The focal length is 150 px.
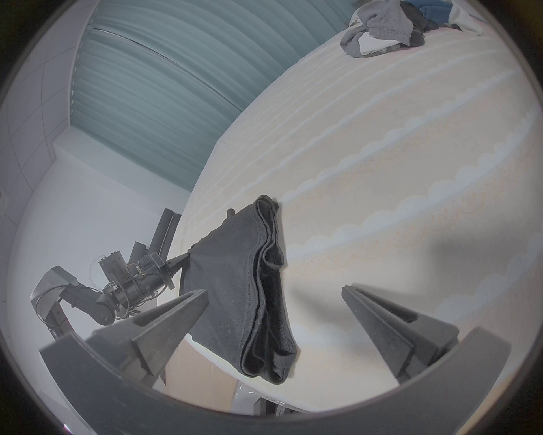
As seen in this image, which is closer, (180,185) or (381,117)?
(381,117)

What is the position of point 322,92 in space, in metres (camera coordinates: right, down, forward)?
(0.111, -0.271, 0.248)

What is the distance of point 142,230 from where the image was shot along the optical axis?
5.898 ft

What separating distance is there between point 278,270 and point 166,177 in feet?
8.594

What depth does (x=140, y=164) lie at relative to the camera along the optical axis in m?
1.728

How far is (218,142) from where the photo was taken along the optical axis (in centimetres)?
115.5

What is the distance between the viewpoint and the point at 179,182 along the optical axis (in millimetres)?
2121

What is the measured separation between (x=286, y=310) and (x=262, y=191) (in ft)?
0.591

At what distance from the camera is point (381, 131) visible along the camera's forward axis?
12.3 cm

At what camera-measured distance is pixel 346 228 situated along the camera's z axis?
118 mm

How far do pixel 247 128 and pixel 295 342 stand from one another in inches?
26.43

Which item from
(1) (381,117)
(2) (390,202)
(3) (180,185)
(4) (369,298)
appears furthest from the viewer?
(3) (180,185)

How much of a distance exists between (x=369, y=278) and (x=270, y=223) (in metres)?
0.113

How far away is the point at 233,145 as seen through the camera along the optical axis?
23.54 inches

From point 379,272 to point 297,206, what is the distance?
0.110 meters

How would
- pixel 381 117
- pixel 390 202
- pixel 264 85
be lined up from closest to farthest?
pixel 390 202, pixel 381 117, pixel 264 85

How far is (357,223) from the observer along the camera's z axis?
0.113 m

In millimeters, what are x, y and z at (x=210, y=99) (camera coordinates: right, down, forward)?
(-623, -1203, 1178)

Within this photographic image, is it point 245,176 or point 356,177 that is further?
point 245,176

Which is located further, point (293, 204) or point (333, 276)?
point (293, 204)

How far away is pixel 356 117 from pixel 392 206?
0.138 metres

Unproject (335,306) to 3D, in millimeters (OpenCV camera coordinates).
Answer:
(49, 67, 97)

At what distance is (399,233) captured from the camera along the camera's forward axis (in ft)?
0.279
